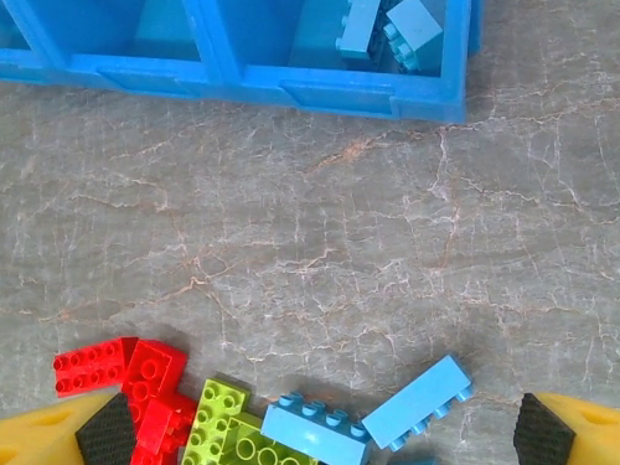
With pixel x growing to the right, is the gripper's x-coordinate larger or smaller than the green brick at column 223, row 401's in the camera image?
larger

After a vertical cut through the gripper's center, which piece, right or left, should I keep to get rid of the green brick at column 223, row 401?
right

